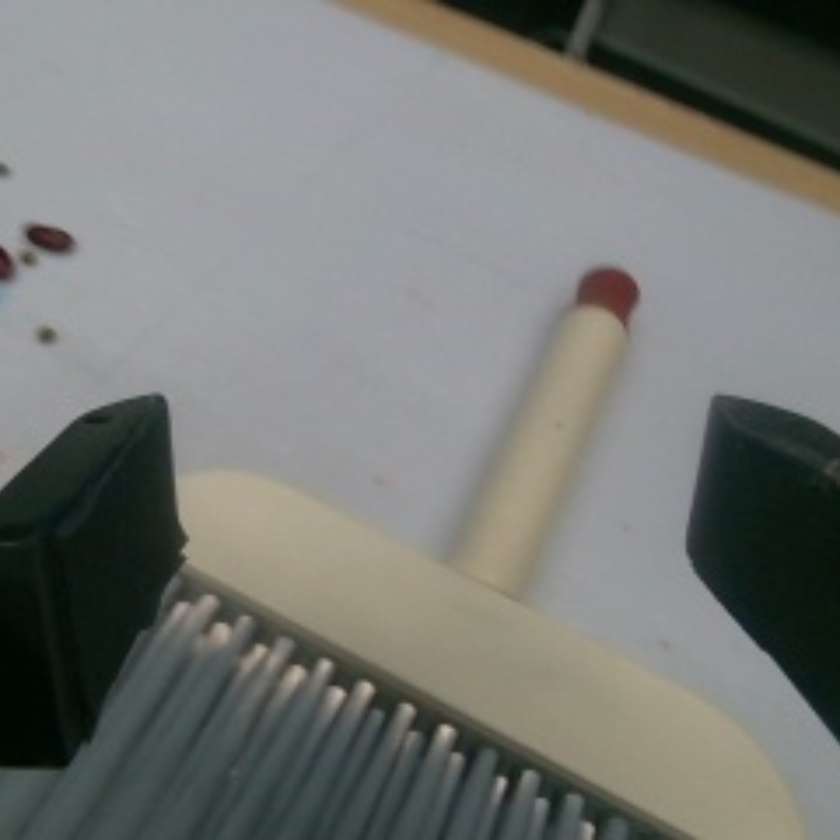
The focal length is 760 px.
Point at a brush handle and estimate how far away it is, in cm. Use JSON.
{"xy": [551, 435], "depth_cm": 23.3}
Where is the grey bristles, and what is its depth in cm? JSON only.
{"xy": [334, 743], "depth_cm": 15.3}
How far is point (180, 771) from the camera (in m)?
0.149
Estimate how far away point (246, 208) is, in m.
0.281
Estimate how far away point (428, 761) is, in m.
0.154
